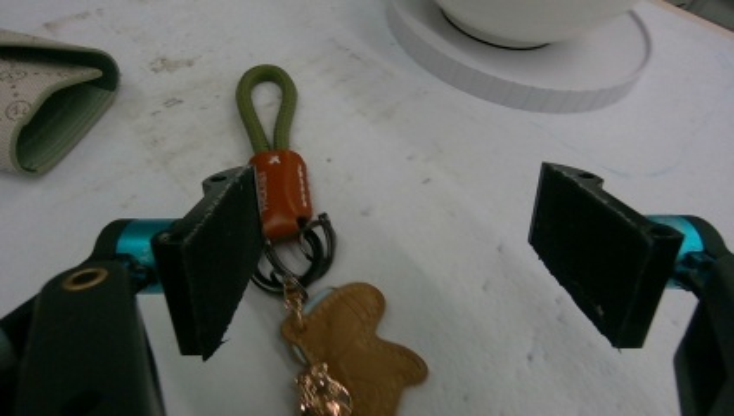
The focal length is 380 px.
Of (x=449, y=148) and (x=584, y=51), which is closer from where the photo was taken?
(x=449, y=148)

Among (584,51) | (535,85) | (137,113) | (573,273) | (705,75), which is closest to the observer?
(573,273)

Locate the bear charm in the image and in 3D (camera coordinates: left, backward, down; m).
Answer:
(350, 342), at (0.005, -0.120, 0.043)

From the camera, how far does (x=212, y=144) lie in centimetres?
16.8

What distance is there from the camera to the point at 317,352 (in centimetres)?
11.8

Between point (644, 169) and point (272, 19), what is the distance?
223 mm

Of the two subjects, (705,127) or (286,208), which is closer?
(286,208)

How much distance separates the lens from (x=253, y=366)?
0.387ft

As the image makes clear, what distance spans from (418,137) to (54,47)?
0.510 feet

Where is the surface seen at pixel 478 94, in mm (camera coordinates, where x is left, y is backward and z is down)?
(-61, -205, -62)

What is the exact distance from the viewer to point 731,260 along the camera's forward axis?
74mm

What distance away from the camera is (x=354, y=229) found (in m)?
0.150

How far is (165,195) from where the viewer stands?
0.494 feet

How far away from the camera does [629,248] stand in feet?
0.253

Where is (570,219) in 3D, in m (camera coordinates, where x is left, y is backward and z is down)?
(-0.052, -0.096, 0.003)

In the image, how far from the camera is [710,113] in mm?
219

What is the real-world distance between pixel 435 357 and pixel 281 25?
0.669 ft

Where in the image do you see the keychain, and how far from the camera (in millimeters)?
[286, 208], 137 millimeters

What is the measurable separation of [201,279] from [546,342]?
117 millimetres
